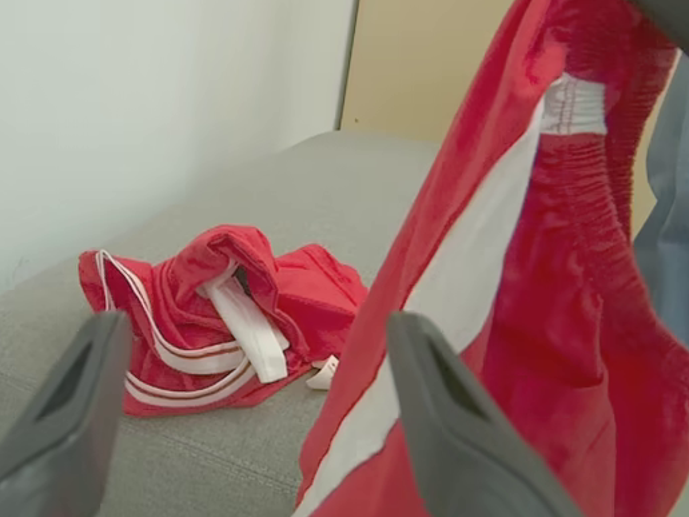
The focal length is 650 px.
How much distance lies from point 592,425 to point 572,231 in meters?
0.08

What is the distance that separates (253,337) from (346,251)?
0.31 m

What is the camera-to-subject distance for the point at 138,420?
0.49 m

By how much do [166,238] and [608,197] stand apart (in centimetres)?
56.6

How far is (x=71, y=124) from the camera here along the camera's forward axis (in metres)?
1.02

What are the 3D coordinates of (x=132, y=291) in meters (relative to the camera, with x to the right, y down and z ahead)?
(-0.160, 0.026, 0.478)

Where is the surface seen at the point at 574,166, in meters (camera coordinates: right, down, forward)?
(0.095, -0.038, 0.280)

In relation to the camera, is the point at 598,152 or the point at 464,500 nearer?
the point at 464,500

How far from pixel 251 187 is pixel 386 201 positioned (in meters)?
0.20

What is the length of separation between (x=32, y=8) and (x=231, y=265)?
25.36 inches

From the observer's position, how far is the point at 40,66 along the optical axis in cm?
92.4

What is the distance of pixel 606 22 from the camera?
268mm

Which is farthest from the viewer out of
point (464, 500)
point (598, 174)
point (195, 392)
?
point (195, 392)

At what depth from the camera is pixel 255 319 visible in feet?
1.61

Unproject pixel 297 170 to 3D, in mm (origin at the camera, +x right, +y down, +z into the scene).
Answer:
(-80, -148, 1104)

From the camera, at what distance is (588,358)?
281 millimetres

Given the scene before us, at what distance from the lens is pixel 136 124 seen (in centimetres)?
120.6

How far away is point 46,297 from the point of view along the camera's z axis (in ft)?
1.94

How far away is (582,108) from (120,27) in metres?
1.00

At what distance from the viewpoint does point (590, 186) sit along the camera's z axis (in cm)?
28.1

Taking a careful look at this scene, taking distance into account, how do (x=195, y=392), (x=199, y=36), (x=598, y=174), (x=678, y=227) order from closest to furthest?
(x=598, y=174), (x=195, y=392), (x=678, y=227), (x=199, y=36)

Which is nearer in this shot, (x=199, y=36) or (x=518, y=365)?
(x=518, y=365)

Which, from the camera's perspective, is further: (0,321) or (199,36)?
(199,36)
